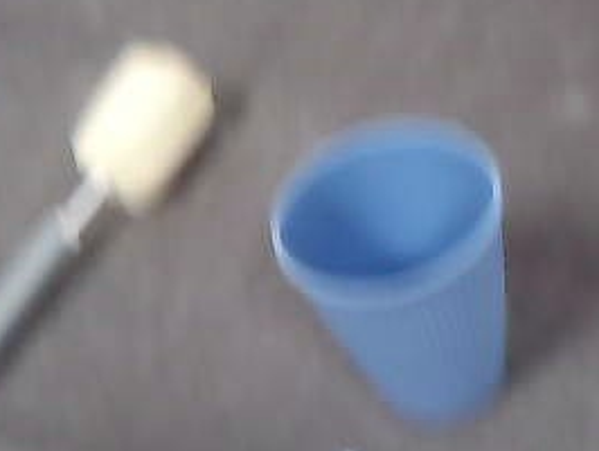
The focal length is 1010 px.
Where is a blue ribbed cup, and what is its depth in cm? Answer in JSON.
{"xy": [388, 219], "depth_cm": 40.1}
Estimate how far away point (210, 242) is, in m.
0.518
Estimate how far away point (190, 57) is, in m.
0.618
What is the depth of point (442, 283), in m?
0.331
